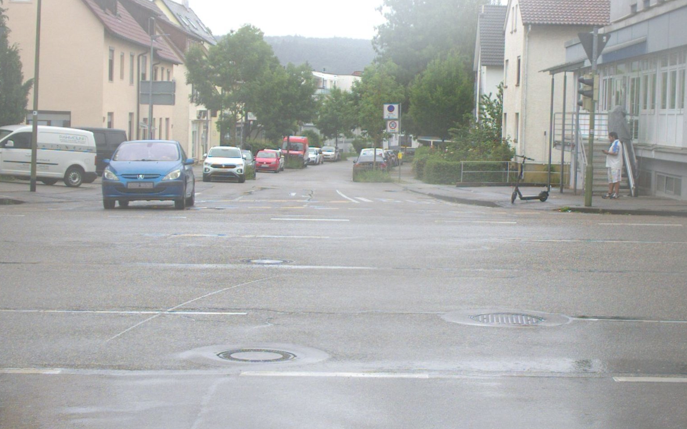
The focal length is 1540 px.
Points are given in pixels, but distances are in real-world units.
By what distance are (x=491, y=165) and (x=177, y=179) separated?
4441cm

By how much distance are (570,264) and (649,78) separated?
1054 inches

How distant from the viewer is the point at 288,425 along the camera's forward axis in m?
10.2

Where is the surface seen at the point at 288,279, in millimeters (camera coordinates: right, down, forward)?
(-680, 800, 18882)

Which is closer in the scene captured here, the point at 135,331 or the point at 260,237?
the point at 135,331

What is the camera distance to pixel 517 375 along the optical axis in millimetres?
12631

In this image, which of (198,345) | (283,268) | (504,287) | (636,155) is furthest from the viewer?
(636,155)

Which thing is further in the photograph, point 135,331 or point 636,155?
point 636,155

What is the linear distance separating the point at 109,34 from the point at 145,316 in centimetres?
5128

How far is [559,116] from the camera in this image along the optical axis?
7428 centimetres

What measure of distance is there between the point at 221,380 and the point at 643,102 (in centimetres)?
3741

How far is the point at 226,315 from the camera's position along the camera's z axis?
1585 centimetres

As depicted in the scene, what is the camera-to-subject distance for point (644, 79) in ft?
157

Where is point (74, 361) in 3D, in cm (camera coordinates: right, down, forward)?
(-231, 125, 1313)

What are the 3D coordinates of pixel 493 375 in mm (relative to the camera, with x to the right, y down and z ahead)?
(1224, 1306, 12537)

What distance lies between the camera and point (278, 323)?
15.4 m

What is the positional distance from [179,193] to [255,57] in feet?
149

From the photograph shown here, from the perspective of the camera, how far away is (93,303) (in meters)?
16.7

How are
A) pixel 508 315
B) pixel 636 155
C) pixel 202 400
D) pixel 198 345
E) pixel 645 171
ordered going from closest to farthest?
pixel 202 400
pixel 198 345
pixel 508 315
pixel 636 155
pixel 645 171

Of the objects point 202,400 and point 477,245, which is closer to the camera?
point 202,400

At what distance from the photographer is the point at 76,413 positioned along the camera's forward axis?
10634 mm

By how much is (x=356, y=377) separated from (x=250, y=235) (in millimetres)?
12427

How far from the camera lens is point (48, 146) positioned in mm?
39422
